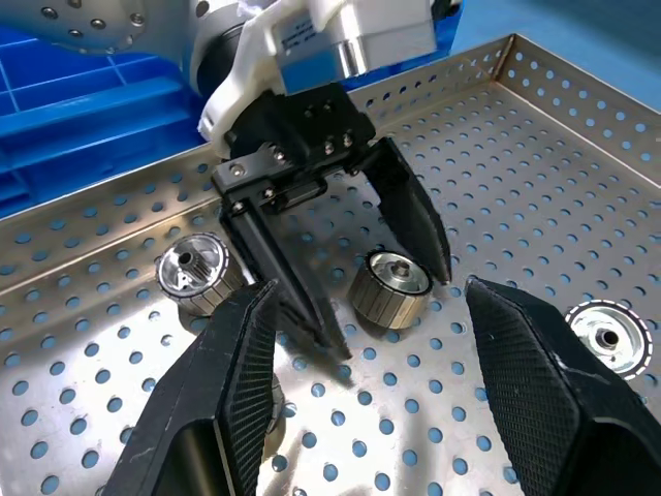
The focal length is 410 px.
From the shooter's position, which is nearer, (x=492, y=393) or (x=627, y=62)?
(x=492, y=393)

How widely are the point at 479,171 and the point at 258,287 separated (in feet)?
0.731

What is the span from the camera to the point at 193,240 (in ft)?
0.631

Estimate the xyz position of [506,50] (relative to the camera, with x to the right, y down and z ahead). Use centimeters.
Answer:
(14.3, -15.9, 31.6)

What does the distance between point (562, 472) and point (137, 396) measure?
164 mm

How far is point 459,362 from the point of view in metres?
0.193

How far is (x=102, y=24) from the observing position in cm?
16.2

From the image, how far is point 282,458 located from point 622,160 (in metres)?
0.300

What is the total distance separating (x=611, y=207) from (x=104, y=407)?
0.310 m

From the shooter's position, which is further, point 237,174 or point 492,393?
point 237,174

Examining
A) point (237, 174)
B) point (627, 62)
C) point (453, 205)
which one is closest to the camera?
point (237, 174)

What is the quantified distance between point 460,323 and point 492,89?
0.223m

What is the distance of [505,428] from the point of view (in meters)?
0.081

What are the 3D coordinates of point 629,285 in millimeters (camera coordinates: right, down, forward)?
(171, 19, 226)

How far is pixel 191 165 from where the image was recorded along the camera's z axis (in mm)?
214

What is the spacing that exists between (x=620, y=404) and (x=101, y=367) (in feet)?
0.620

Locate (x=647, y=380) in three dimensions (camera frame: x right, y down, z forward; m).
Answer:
(0.157, 0.063, 0.196)

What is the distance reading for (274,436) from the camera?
16.9 cm

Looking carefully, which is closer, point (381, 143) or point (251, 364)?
point (251, 364)

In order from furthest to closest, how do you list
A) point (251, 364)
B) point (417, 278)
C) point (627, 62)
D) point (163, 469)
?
point (627, 62) → point (417, 278) → point (251, 364) → point (163, 469)

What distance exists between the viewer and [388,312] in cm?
18.1

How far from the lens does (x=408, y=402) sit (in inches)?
7.11

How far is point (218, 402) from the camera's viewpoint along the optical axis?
0.061 metres
